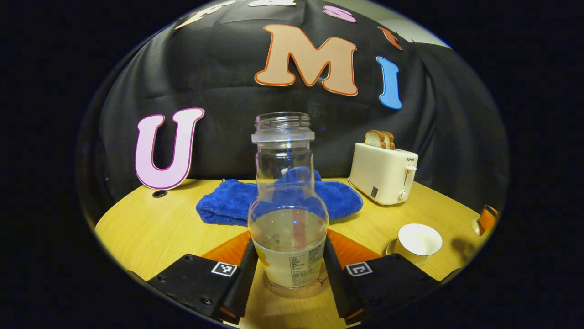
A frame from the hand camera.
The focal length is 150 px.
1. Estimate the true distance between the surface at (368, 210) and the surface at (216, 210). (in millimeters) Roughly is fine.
Approximately 385 mm.
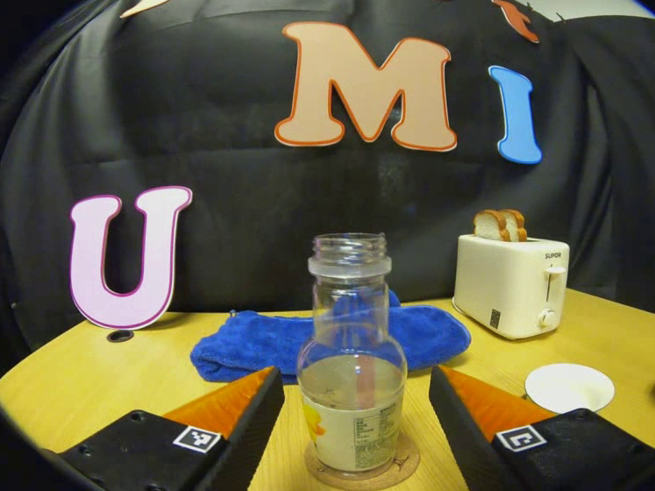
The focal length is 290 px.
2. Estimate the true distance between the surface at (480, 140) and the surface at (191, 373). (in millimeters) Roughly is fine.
Approximately 782 mm.
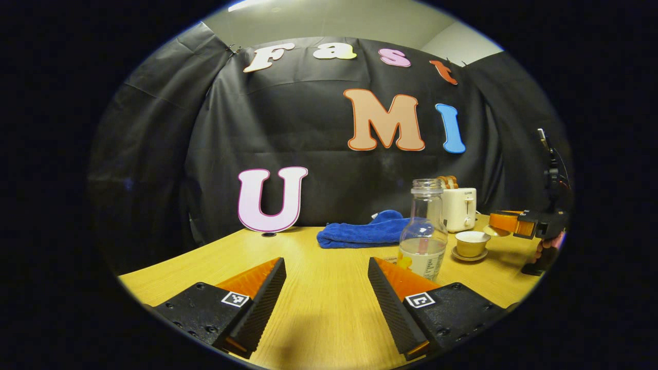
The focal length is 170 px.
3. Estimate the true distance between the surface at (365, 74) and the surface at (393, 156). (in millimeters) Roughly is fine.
Approximately 531 mm.
